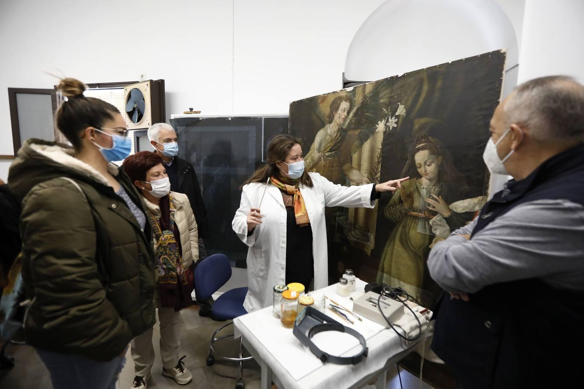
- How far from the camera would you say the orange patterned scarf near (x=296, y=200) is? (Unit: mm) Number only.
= 1550
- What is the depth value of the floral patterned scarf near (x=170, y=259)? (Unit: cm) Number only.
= 150.7
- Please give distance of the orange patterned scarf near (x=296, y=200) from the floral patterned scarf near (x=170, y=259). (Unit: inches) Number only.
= 26.4
